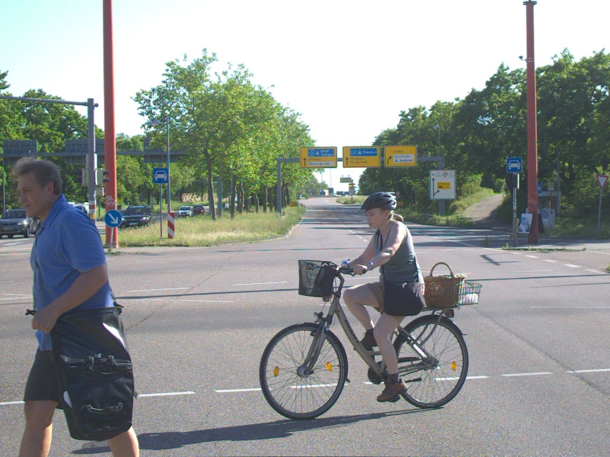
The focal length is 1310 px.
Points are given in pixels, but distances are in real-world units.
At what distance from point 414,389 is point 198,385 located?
7.80 feet

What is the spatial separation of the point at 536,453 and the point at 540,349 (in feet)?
20.0

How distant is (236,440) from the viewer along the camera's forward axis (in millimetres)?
8839

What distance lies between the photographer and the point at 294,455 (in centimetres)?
831

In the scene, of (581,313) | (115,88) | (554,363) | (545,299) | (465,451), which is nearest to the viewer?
(465,451)

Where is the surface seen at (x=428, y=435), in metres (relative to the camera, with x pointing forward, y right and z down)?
(9.04, 0.86, 1.42)

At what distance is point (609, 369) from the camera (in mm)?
12726

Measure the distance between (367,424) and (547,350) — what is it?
5.04 meters

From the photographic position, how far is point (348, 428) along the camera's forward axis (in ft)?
30.7

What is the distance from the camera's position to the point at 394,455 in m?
8.27

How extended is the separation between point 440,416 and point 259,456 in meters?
1.97

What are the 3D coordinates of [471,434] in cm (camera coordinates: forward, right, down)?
(909, 115, 142)

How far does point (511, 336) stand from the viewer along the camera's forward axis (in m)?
15.7

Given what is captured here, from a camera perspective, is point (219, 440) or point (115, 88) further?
point (115, 88)

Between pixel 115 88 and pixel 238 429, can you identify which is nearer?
pixel 238 429

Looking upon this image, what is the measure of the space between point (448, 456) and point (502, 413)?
72.1 inches

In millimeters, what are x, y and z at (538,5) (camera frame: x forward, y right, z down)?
(54705, 9766, -9298)

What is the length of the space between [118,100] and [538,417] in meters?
39.4

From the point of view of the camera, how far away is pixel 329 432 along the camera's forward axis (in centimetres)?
917

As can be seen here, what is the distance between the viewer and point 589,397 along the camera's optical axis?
1082cm

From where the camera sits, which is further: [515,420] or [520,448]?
[515,420]

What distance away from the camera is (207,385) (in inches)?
450

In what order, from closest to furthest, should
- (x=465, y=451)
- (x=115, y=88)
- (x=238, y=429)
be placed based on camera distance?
(x=465, y=451) → (x=238, y=429) → (x=115, y=88)
